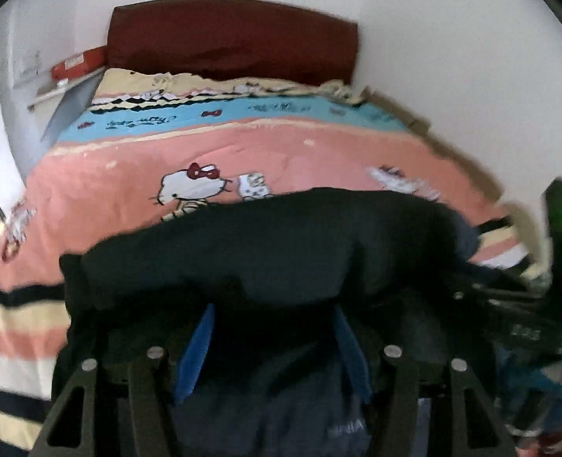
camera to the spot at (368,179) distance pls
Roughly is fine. About 24 inches
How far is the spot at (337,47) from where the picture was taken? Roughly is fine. About 45 inches
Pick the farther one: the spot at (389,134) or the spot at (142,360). The spot at (389,134)
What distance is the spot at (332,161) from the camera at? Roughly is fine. About 24 inches
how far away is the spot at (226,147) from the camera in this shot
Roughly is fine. About 23 inches
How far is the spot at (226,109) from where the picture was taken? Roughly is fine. About 31 inches
